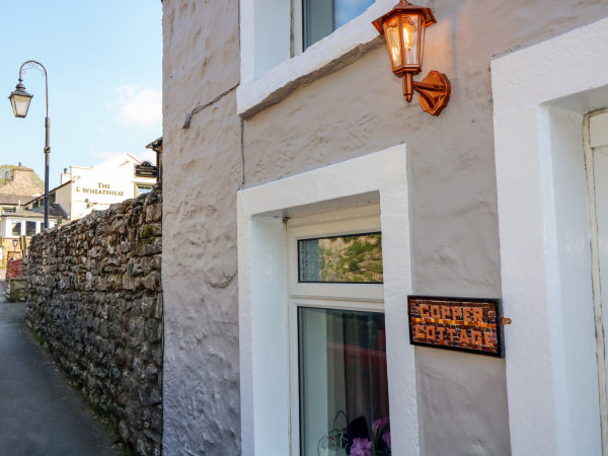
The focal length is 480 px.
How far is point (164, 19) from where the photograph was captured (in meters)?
4.30

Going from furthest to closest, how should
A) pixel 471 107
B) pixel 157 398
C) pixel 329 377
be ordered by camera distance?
pixel 157 398 > pixel 329 377 > pixel 471 107

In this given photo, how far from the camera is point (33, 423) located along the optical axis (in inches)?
210

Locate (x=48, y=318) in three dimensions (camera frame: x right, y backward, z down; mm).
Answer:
(-4567, -8516, 1619)

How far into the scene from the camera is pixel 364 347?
263 cm

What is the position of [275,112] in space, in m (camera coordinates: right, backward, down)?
(-0.18, -2.94, -0.71)

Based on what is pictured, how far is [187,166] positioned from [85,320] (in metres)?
3.52

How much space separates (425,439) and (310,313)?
118 cm

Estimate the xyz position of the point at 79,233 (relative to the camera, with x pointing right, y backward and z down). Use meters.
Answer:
(-3.16, -6.71, 0.08)

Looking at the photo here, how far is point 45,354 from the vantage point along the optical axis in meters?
8.16

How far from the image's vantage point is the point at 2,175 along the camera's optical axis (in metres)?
46.4

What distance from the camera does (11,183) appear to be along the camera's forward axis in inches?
1639

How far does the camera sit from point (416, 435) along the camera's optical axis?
1987 mm

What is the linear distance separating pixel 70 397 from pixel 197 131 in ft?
14.4

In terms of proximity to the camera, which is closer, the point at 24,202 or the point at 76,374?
the point at 76,374

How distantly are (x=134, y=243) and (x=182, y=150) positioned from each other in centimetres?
126

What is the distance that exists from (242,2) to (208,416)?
9.42 feet

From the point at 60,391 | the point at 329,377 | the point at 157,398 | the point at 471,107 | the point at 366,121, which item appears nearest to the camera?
the point at 471,107

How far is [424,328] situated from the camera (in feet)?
6.45

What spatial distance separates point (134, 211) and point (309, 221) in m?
2.41

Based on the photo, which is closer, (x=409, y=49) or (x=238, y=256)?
(x=409, y=49)

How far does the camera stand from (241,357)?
3.04 metres

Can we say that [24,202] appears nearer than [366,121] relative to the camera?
No
